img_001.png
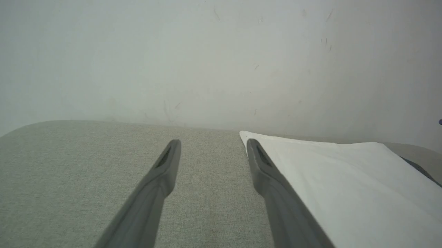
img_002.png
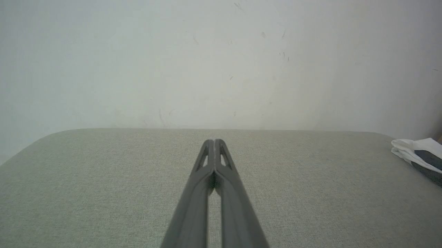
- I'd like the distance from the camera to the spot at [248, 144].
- ~38.2cm
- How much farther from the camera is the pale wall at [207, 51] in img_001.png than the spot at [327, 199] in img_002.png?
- 15.1cm
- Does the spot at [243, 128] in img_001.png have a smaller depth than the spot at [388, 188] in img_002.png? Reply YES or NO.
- NO
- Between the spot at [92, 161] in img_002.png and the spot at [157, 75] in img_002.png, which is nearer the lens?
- the spot at [92, 161] in img_002.png
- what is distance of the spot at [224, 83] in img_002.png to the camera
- ~55.8cm
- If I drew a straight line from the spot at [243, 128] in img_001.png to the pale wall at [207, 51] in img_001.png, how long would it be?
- ~25.3cm
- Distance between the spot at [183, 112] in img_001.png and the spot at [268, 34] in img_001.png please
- ~30.1cm
